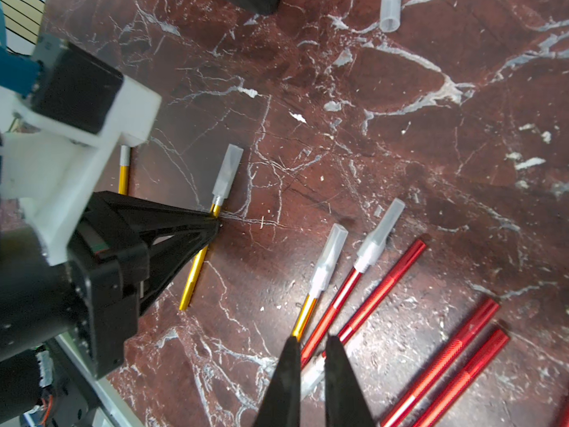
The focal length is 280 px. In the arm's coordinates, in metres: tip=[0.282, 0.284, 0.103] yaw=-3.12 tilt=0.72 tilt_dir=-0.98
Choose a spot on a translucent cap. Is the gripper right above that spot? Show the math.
Translucent cap: at (371, 250)
Going straight down, the gripper lands at: (369, 296)
Offset right in the image ~ 0.003 m
Offset up in the image ~ 0.026 m
Image right, in the arm's axes = (cos(yaw), sin(yaw)) = (cos(-3.12), sin(-3.12)) = (-1.000, -0.022)
Image up, in the arm's axes = (-sin(yaw), cos(yaw)) = (0.022, -1.000)
Move = offset right * image right + offset up * image up = 0.003 * (-1.000, -0.022) + 0.026 * (0.022, -1.000) = (-0.002, -0.026) m
Goal = tip + move = (0.282, 0.284) + (-0.002, -0.026) = (0.280, 0.258) m
Distance to move = sqrt((-0.002)**2 + (-0.026)**2) = 0.026 m
Lined up (within 0.02 m)? 0.026 >= 0.02, so no
